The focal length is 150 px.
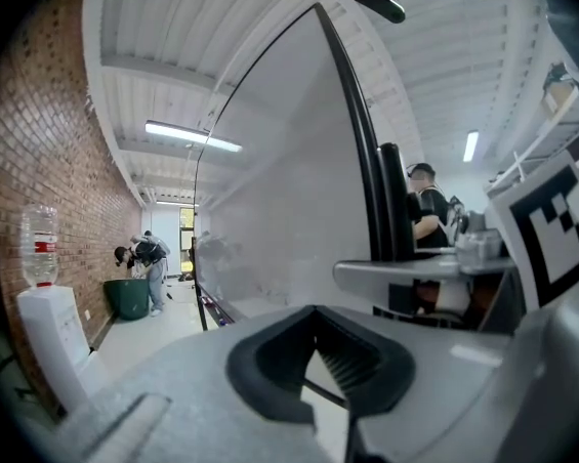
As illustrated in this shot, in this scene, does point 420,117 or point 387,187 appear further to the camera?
point 420,117

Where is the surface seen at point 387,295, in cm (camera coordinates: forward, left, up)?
(8.1, -6.0, -4.0)

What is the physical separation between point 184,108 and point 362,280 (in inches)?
91.97

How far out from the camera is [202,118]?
62.65 inches

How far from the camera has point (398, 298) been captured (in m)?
0.075

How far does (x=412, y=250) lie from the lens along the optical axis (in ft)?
0.328

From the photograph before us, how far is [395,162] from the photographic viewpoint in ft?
0.341

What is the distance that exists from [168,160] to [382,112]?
352.6 cm

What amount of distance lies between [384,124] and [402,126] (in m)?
0.290

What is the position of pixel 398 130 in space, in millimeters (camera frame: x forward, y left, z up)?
(1740, -1598, 1536)

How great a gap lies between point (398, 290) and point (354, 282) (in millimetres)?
33

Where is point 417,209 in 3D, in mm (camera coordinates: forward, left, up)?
(95, -98, 17)

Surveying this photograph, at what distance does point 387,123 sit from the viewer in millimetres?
1639

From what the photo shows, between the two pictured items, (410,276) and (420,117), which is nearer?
(410,276)

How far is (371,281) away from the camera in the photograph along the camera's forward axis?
0.300 ft

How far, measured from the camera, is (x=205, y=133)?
1.473 meters

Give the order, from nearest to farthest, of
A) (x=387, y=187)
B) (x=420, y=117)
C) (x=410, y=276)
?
(x=410, y=276)
(x=387, y=187)
(x=420, y=117)

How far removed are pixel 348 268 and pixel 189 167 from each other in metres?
3.569

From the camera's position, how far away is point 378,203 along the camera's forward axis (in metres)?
0.116

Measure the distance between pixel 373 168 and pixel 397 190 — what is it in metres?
0.029

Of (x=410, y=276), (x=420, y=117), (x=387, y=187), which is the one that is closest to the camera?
(x=410, y=276)

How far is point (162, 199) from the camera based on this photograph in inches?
132.22
